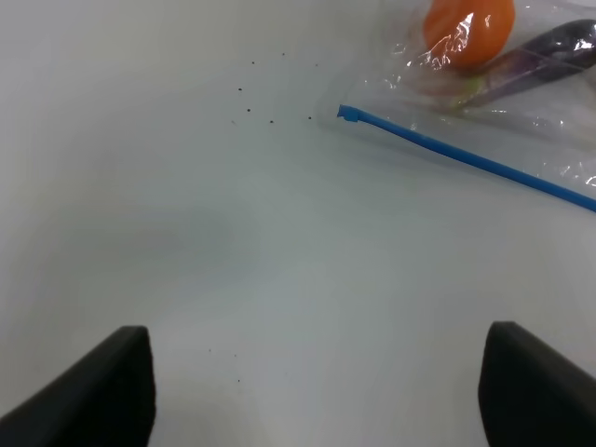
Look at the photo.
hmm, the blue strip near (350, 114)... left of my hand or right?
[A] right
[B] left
A
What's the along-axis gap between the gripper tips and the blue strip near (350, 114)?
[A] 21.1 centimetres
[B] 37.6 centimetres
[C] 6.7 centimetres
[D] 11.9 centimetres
B
